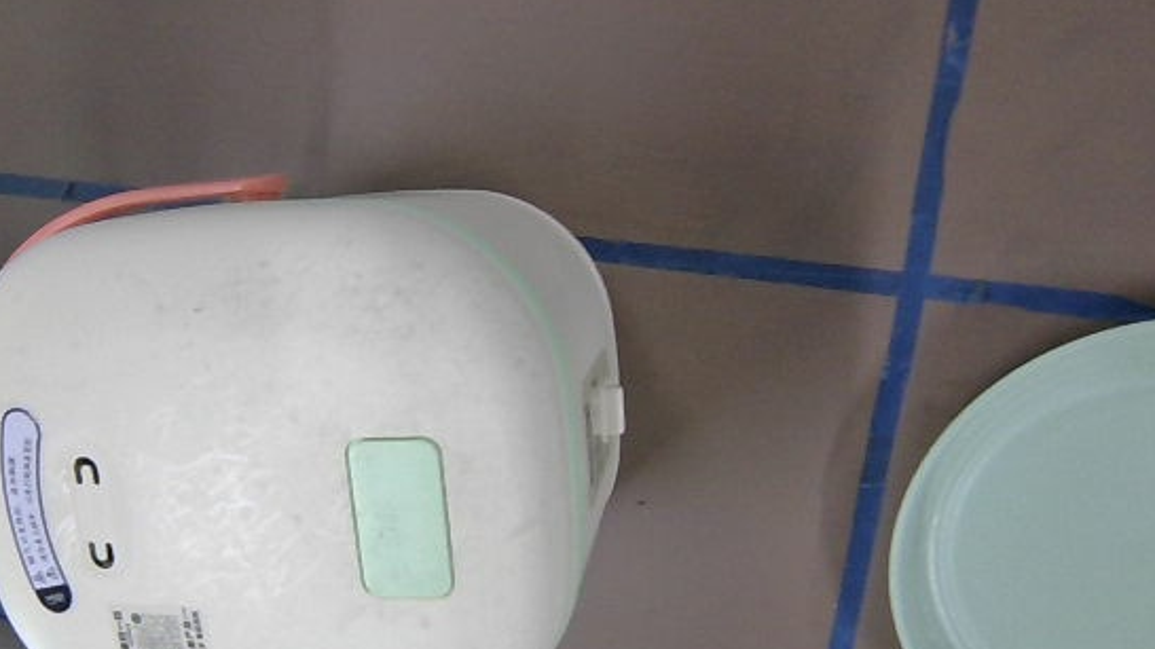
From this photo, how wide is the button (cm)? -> 2.5 cm
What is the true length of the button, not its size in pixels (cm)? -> 4.5 cm
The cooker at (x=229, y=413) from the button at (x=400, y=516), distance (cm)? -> 5.4 cm
